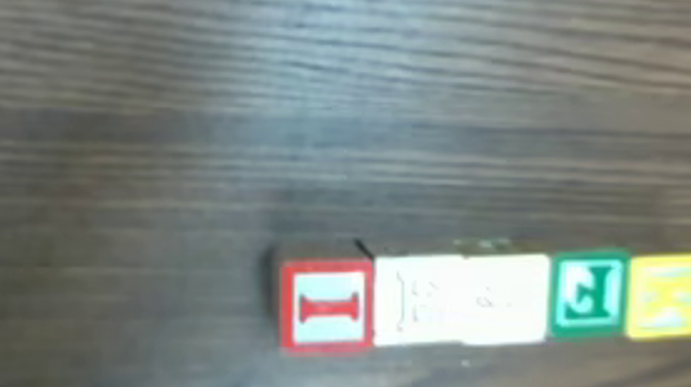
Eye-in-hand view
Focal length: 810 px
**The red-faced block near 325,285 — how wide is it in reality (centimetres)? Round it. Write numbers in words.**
three centimetres

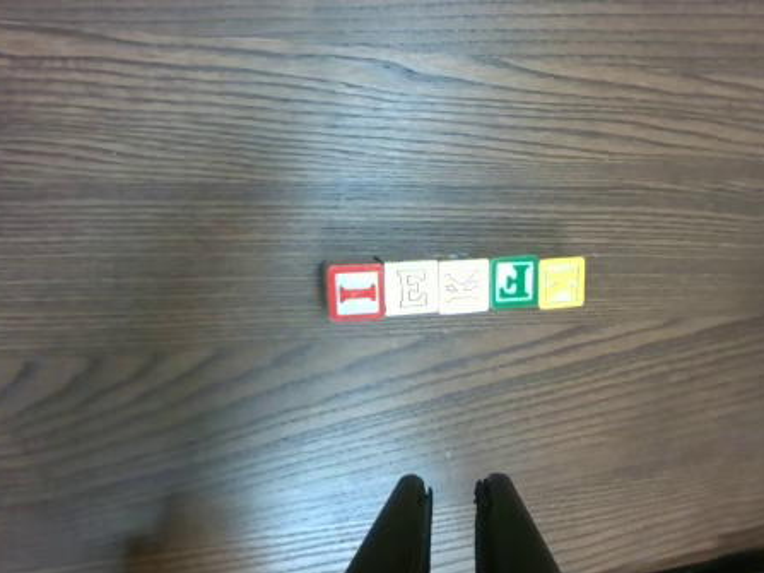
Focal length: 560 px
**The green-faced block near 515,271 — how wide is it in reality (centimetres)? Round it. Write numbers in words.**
three centimetres

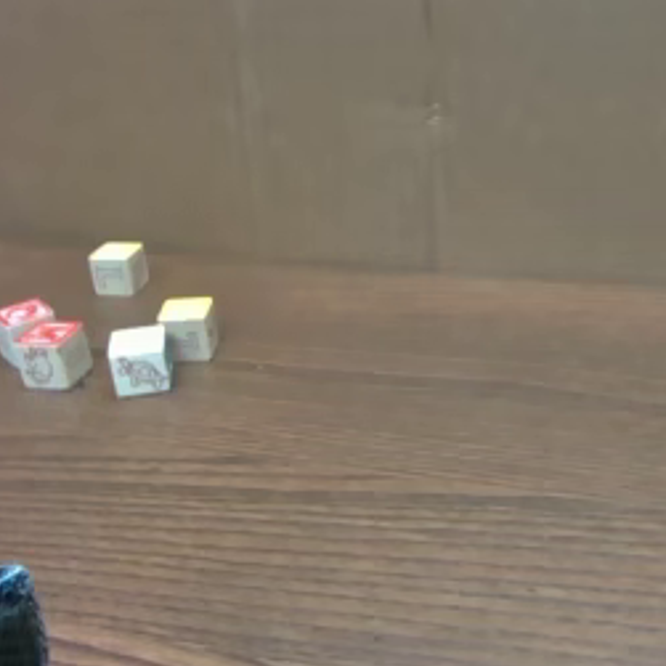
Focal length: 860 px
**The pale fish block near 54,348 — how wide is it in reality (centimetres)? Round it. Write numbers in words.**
four centimetres

